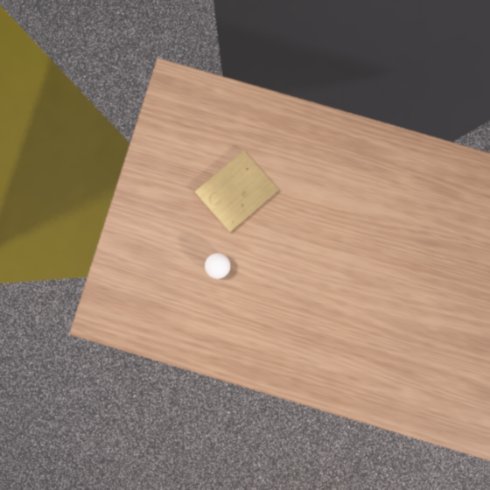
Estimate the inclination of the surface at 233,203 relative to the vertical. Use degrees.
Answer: 90
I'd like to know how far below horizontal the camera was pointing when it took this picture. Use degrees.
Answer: 87
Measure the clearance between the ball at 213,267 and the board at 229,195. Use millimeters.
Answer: 41
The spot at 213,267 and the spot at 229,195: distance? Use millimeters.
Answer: 131
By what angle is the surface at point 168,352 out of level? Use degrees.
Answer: 0
